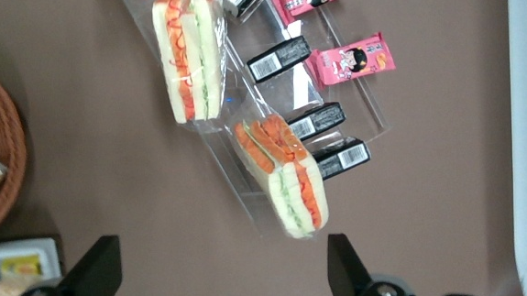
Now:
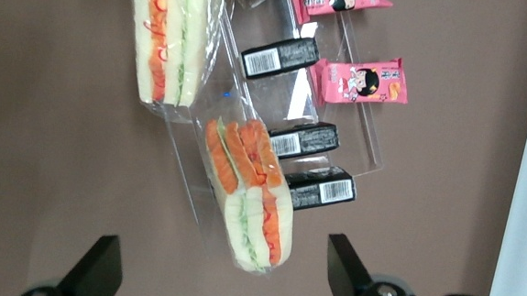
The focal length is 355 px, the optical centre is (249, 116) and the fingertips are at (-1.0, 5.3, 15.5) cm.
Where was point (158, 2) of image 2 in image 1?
[178, 43]
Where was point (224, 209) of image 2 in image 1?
[267, 187]
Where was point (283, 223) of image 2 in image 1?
[316, 188]
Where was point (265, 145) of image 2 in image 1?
[286, 131]
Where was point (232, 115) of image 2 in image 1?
[253, 115]
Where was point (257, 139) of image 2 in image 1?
[278, 129]
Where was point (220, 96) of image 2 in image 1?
[238, 103]
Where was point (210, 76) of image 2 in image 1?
[225, 88]
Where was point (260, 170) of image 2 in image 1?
[288, 150]
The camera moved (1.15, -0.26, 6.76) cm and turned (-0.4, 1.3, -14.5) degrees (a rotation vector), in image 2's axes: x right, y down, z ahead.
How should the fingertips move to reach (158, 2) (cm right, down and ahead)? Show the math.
In image 1: (178, 43)
Lens distortion: small
With the camera's turn undone = (178, 43) rotated by (0.4, -1.3, 14.5) degrees = (191, 24)
Disparity in x = 191 - 158 = 33 px
Pixels from centre = 191 - 249 = -58 px
Depth = (focal length * move right - pixels from centre * move ahead) / disparity = (355 * 1.15 - (-58) * 6.76) / 33 = (408.25 - (-392.08)) / 33 = 800.33 / 33 = 24.3 cm
Right of the camera: about -6.3 cm
Down from the camera: about -7.9 cm
From the fingertips = (right, down, depth) - fingertips = (-6.3, -7.9, 24.3) - (-1.0, 5.3, 15.5) = (-5.3, -13.2, 8.8) cm
Between the fingers? no
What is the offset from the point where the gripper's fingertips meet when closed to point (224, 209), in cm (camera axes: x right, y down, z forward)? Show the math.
In image 1: (267, 187)
Lens distortion: small
With the camera's turn undone = (267, 187) rotated by (0.4, -1.3, 14.5) degrees = (241, 186)
Disparity in y = 186 - 209 = -23 px
Pixels from centre = 186 - 116 = 70 px
Depth = (focal length * move down - pixels from centre * move ahead) / disparity = (355 * (-0.26) - 70 * 6.76) / (-23) = (-92.3 - 473.2) / (-23) = -565.5 / (-23) = 24.6 cm
Right of the camera = (x - centre x) * depth / focal length = (224 - 249) * 24.6 / 355 = -1.7 cm
Down from the camera = (y - centre y) * depth / focal length = (209 - 116) * 24.6 / 355 = 6.4 cm
From the fingertips = (right, down, depth) - fingertips = (-1.7, 6.4, 24.6) - (-1.0, 5.3, 15.5) = (-0.7, 1.1, 9.1) cm
Between the fingers? no
